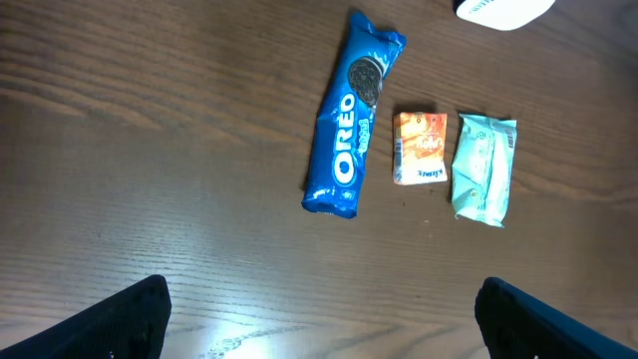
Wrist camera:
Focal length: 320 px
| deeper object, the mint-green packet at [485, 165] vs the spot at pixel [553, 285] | The spot at pixel [553, 285]. |
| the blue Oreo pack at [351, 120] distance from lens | 307 millimetres. |
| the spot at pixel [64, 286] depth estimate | 280 millimetres. |
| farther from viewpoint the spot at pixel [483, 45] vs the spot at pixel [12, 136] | The spot at pixel [483, 45]. |
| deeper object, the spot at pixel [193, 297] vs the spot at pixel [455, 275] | The spot at pixel [455, 275]. |
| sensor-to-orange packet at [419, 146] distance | 331 millimetres. |
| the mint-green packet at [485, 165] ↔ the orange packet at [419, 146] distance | 90 millimetres. |
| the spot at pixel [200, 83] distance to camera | 296 millimetres. |
